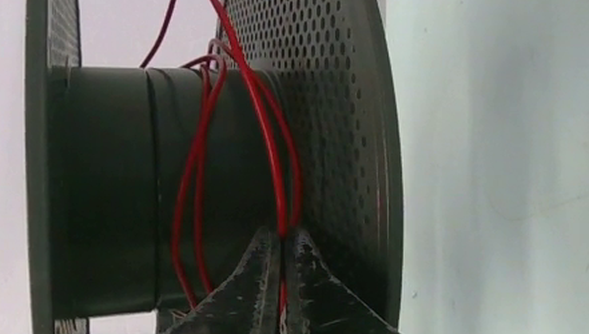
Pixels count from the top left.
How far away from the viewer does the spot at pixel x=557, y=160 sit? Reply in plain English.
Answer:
Seen from the camera, the spot at pixel x=557, y=160 lies at a depth of 36.0 cm.
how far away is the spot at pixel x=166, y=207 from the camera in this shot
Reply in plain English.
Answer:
The spot at pixel x=166, y=207 is at a depth of 15.6 cm.
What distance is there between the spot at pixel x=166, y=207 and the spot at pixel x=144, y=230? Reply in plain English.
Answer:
The distance separating the spot at pixel x=166, y=207 and the spot at pixel x=144, y=230 is roughly 0.8 cm.
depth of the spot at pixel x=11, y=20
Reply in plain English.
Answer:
The spot at pixel x=11, y=20 sits 68.1 cm from the camera.
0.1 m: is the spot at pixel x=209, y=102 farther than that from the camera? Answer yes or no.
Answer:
yes
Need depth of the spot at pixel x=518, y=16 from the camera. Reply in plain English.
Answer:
The distance between the lens and the spot at pixel x=518, y=16 is 41.6 cm.
